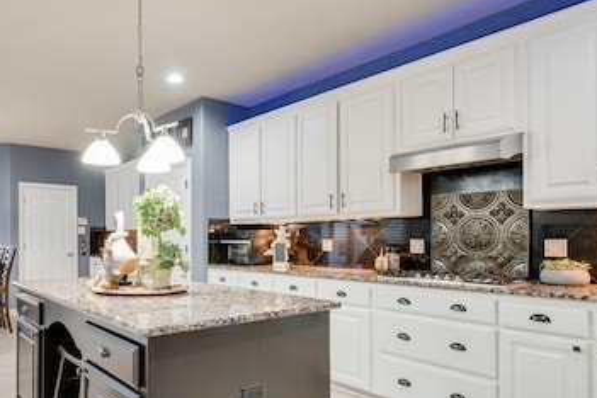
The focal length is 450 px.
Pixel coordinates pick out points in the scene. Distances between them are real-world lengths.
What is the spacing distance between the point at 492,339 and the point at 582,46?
166 centimetres

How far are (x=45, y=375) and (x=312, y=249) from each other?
288cm

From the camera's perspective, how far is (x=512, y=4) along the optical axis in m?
3.42

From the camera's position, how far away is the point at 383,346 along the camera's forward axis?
3.20 metres

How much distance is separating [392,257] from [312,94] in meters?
1.74

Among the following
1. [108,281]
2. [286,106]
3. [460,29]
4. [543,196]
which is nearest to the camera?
[108,281]

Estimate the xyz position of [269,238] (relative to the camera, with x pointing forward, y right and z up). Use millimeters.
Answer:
(4805, -346, -436)

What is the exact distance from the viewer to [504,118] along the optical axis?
10.3 feet

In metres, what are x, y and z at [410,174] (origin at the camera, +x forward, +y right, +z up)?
(3.70, 0.79, 0.17)

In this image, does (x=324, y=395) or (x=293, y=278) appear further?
(x=293, y=278)

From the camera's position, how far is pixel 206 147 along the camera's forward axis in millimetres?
4701

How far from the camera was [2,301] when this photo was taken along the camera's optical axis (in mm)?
4881

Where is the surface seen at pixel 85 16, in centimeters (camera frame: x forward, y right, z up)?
(283, -140, 120)

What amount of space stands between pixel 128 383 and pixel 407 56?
3.35 m

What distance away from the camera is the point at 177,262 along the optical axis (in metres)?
2.13

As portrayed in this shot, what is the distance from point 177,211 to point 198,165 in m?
2.59

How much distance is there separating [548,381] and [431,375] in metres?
0.63

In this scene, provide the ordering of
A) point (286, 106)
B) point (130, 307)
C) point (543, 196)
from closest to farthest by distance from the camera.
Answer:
point (130, 307) < point (543, 196) < point (286, 106)

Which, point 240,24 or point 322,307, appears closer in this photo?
point 322,307

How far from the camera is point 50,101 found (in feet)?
14.6

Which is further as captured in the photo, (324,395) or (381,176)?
(381,176)

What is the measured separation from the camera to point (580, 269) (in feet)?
9.61

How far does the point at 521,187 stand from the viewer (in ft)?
11.0
